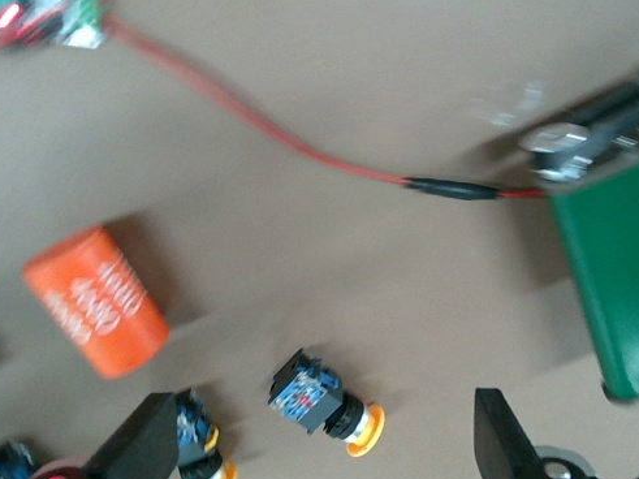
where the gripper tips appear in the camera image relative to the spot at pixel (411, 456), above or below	above
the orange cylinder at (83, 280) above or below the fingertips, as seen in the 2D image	above
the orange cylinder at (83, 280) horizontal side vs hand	left
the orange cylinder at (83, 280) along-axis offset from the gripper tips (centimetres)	11.5
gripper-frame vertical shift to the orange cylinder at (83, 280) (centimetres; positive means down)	-1.4
